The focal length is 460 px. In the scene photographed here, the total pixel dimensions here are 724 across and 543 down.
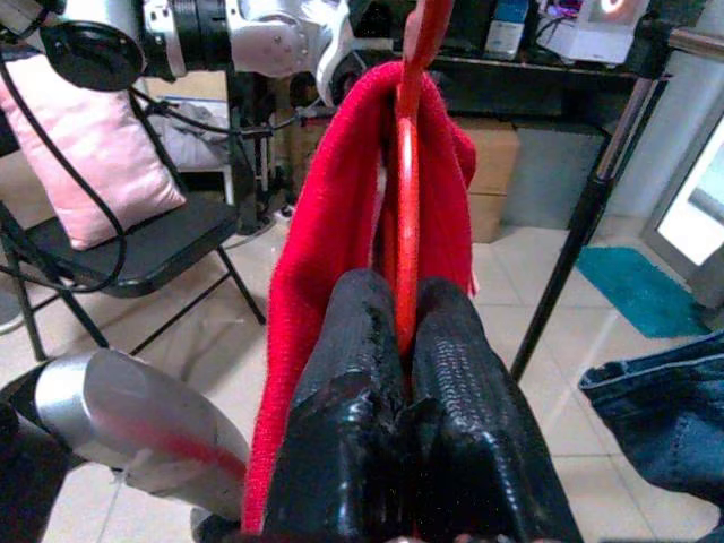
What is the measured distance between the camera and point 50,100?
87.2 cm

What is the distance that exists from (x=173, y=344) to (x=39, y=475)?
955 millimetres

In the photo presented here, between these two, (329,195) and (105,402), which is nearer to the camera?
(329,195)

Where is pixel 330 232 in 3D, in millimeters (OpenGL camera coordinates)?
(-8, 8, -117)

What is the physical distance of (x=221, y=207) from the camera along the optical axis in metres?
1.048

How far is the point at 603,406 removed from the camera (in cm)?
40.3

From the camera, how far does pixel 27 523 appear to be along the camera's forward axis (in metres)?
0.284

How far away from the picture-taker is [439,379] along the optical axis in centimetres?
6.4

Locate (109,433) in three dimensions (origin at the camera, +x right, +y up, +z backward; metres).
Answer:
(-0.184, -0.126, -0.330)

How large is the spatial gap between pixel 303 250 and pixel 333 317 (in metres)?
0.042

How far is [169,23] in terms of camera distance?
327 mm

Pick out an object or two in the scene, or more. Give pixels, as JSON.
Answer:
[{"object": "hanger", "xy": [405, 226]}]

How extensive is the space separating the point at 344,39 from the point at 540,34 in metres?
1.398

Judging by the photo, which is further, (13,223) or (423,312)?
(13,223)

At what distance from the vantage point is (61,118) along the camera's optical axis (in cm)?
88.3

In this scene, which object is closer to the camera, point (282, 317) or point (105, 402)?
point (282, 317)

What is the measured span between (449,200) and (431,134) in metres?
0.020

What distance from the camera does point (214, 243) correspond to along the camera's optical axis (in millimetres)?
990
